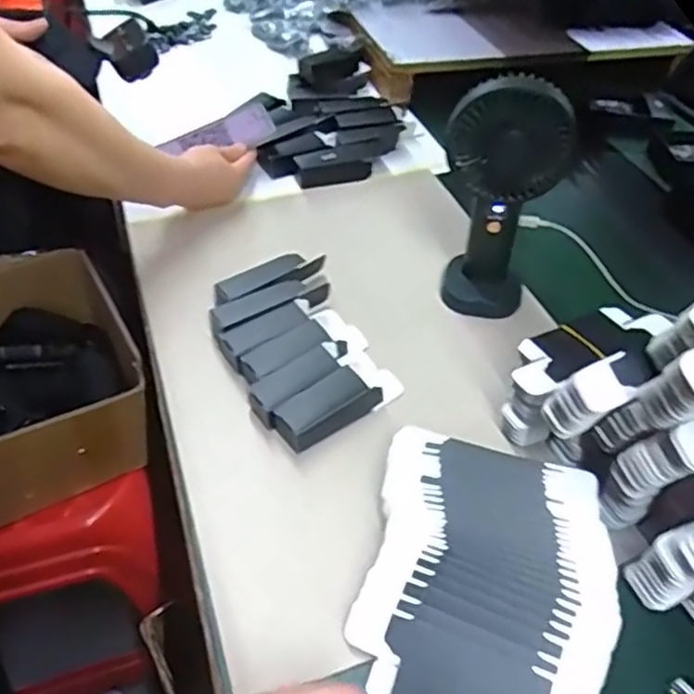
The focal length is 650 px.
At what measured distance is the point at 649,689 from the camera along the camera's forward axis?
404mm

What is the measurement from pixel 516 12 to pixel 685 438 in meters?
0.831

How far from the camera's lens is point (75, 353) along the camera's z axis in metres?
0.842

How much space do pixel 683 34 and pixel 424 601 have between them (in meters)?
0.966

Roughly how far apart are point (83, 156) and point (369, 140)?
396mm

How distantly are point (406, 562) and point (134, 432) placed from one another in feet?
1.385

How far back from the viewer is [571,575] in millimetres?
423

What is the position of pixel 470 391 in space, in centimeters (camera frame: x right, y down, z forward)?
(11.0, 3.9, 57.8)

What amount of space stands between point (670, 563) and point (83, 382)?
717mm

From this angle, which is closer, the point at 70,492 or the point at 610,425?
the point at 610,425

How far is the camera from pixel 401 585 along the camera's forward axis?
421 mm

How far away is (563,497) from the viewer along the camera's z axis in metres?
0.462

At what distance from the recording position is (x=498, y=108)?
0.532 m

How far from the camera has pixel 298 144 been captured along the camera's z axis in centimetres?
77.8

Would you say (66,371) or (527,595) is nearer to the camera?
(527,595)

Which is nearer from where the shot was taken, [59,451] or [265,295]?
[265,295]

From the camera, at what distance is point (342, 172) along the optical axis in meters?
0.769

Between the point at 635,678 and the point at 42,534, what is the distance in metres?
0.618

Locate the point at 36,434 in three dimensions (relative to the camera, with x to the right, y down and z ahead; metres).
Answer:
(-0.311, 0.088, 0.654)

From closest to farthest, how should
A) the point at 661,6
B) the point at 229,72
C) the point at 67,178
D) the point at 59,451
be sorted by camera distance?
the point at 67,178 → the point at 59,451 → the point at 661,6 → the point at 229,72

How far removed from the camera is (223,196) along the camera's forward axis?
71.8cm

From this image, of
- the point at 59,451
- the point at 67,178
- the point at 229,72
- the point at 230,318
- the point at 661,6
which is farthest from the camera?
the point at 229,72

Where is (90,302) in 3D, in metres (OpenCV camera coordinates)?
(-0.345, -0.061, 0.879)
